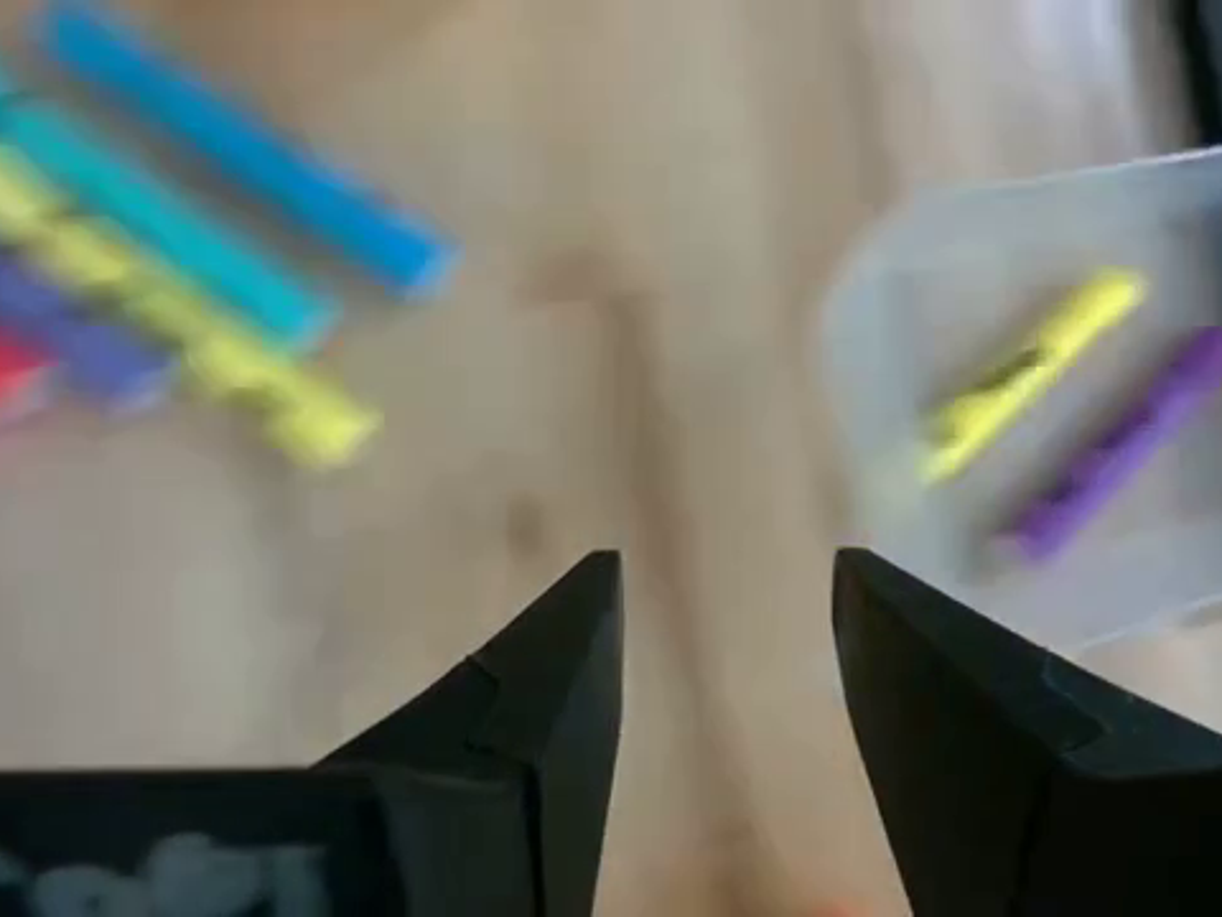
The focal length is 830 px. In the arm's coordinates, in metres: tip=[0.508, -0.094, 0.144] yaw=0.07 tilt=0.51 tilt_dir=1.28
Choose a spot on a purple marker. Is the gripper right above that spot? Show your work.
Purple marker: pixel (1121, 441)
Where the gripper would land: (607, 574)
Gap right in the picture: about 0.181 m
Gap up in the picture: about 0.046 m
Picture right, in the arm's axes = (cos(yaw), sin(yaw)) = (cos(0.07), sin(0.07)) = (0.998, 0.070)
Picture up, in the arm's axes = (-sin(yaw), cos(yaw)) = (-0.070, 0.998)
Move = gap right * picture right + gap up * picture up = 0.181 * (0.998, 0.070) + 0.046 * (-0.070, 0.998) = (0.177, 0.059) m
Target = tip + move = (0.508, -0.094) + (0.177, 0.059) = (0.685, -0.035) m
Length of the move = sqrt(0.177^2 + 0.059^2) = 0.187 m
Lined up (within 0.02 m)? 0.187 >= 0.02, so no
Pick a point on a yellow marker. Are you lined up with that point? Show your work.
Yellow marker: pixel (1027, 380)
Where the gripper would land: (607, 574)
Gap right in the picture: about 0.146 m
Gap up in the picture: about 0.068 m
Picture right, in the arm's axes = (cos(yaw), sin(yaw)) = (cos(0.07), sin(0.07)) = (0.998, 0.070)
Picture up, in the arm's axes = (-sin(yaw), cos(yaw)) = (-0.070, 0.998)
Move = gap right * picture right + gap up * picture up = 0.146 * (0.998, 0.070) + 0.068 * (-0.070, 0.998) = (0.141, 0.078) m
Target = tip + move = (0.508, -0.094) + (0.141, 0.078) = (0.649, -0.016) m
Length of the move = sqrt(0.141^2 + 0.078^2) = 0.161 m
Lined up (within 0.02 m)? 0.161 >= 0.02, so no
